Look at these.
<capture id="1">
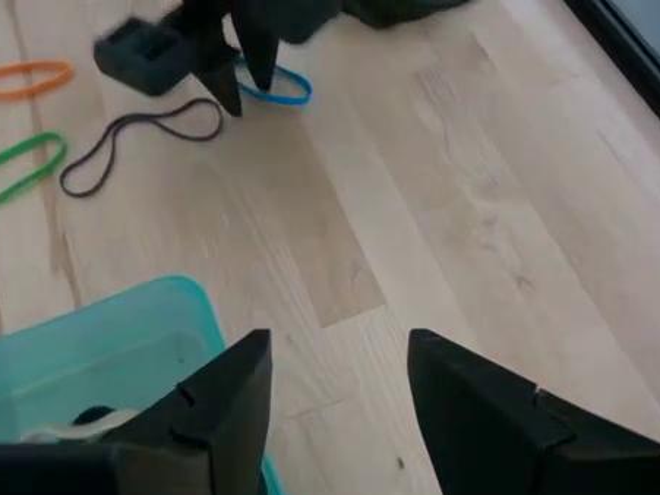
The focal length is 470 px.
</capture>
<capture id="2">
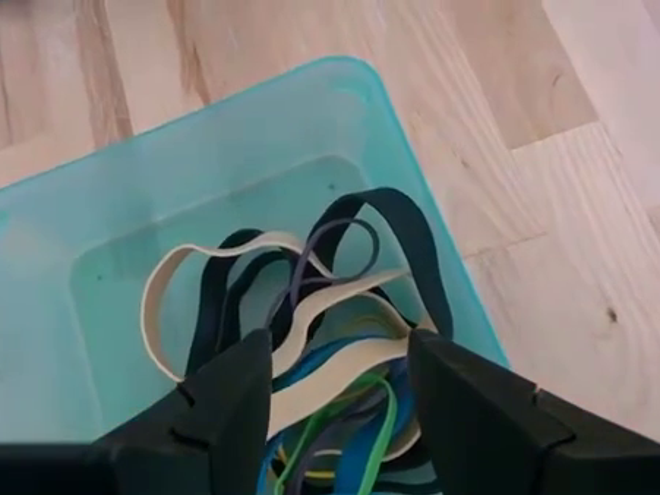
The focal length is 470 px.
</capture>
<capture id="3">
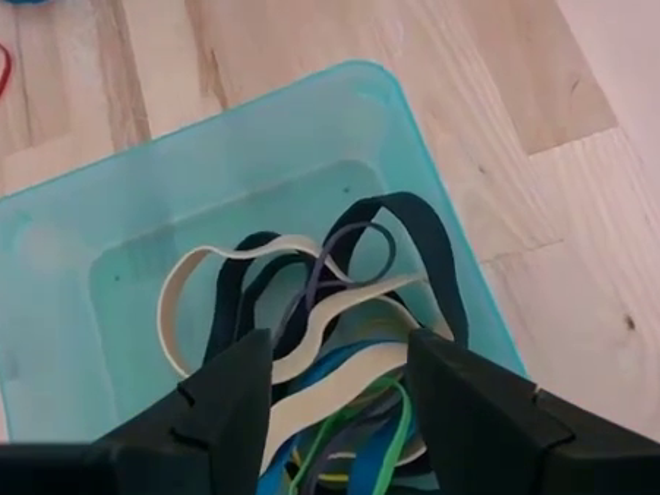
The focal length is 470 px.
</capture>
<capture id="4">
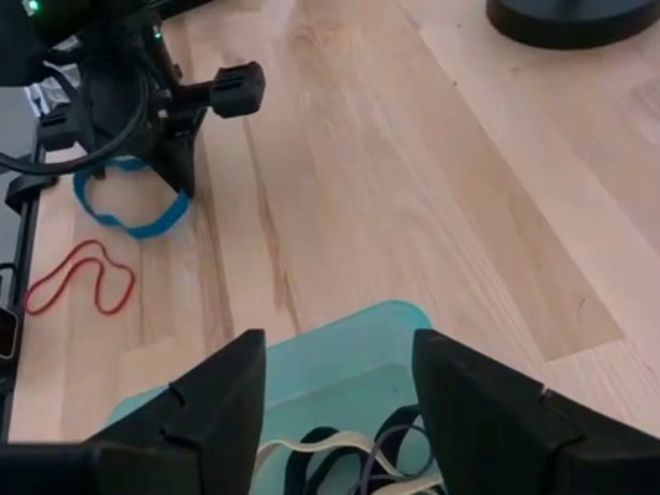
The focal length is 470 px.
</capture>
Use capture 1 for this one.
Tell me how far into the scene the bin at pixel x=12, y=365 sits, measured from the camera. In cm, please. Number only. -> 25.5
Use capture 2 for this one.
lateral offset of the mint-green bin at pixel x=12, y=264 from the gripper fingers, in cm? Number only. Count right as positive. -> -16.4
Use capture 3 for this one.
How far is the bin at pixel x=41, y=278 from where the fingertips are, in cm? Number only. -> 21.1
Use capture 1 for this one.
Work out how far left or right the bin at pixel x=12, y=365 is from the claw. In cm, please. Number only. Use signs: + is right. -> -16.3
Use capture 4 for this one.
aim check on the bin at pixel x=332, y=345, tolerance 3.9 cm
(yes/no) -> No.
